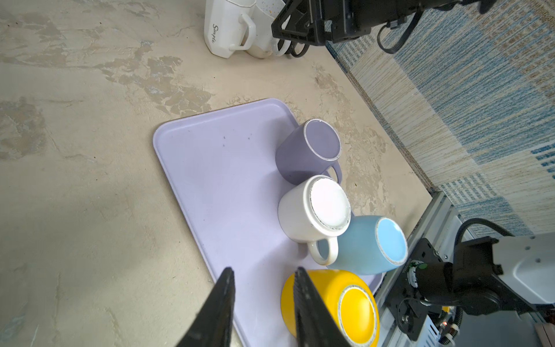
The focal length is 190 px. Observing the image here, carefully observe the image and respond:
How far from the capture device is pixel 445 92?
48.9 cm

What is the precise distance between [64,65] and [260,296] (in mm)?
416

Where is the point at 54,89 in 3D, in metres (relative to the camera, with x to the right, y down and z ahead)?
(-0.289, -0.100, 0.265)

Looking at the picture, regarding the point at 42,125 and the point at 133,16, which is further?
the point at 133,16

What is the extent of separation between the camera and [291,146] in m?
0.319

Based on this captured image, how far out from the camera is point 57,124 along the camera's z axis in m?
0.250

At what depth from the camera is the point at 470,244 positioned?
0.302m

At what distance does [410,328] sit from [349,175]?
0.269 meters

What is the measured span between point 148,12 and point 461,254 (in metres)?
0.684

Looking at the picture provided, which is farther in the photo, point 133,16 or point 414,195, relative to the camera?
point 414,195

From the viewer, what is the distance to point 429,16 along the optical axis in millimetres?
464

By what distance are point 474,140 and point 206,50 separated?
0.665 m

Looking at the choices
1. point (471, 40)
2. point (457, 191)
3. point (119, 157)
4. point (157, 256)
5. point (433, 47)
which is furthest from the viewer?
point (457, 191)

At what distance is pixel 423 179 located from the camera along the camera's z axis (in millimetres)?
582

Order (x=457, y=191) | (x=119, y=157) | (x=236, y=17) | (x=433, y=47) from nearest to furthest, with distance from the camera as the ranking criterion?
1. (x=119, y=157)
2. (x=236, y=17)
3. (x=433, y=47)
4. (x=457, y=191)

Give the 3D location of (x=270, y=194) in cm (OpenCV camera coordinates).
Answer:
(0.7, 4.3, 33.1)

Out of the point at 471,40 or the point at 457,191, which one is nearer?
the point at 471,40

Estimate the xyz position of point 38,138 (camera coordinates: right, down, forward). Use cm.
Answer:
(-27.8, -3.3, 23.6)

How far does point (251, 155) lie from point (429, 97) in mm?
517

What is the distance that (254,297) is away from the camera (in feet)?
0.853

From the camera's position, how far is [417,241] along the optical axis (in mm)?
439

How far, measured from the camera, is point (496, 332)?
16.55 inches

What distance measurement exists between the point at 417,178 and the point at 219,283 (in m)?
0.643
